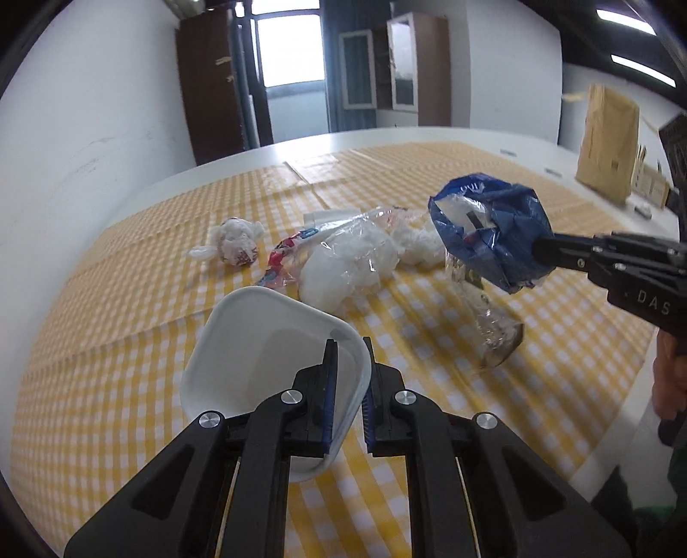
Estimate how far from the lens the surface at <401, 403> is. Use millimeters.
71 millimeters
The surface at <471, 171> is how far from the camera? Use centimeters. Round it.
51 centimeters
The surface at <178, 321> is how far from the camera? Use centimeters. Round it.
23 centimeters
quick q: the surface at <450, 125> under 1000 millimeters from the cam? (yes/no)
No
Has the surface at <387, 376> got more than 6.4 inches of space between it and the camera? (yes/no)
No
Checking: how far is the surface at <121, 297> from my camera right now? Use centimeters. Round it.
26 centimeters
